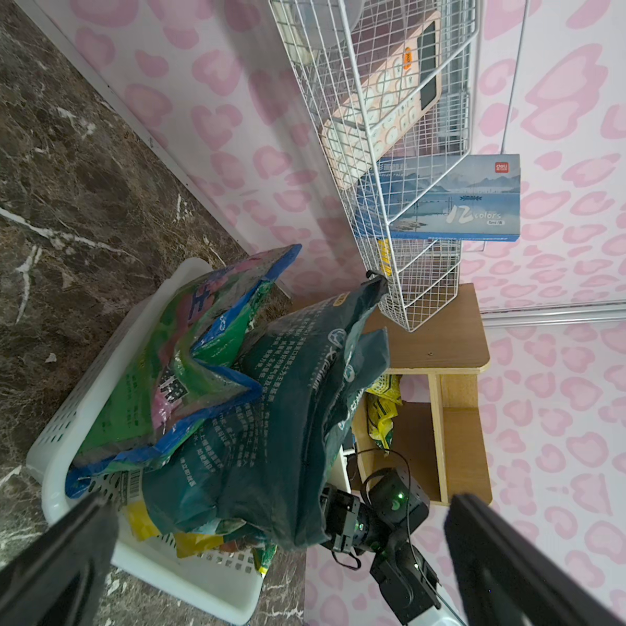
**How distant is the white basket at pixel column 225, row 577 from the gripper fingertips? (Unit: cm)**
That's about 41.6 cm.

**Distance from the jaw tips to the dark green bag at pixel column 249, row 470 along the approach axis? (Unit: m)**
That'd be 0.117 m.

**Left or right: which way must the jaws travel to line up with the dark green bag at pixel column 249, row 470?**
Should be left.

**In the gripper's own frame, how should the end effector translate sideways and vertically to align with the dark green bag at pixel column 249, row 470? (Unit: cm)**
It's 2.4 cm left and 12.4 cm down in the gripper's frame.

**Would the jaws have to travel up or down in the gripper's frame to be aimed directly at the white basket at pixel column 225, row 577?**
To aim directly at the white basket at pixel column 225, row 577, the end effector must shift, in its own frame, down.

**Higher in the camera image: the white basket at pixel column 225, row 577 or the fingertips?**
In the camera image, the fingertips appear higher than the white basket at pixel column 225, row 577.

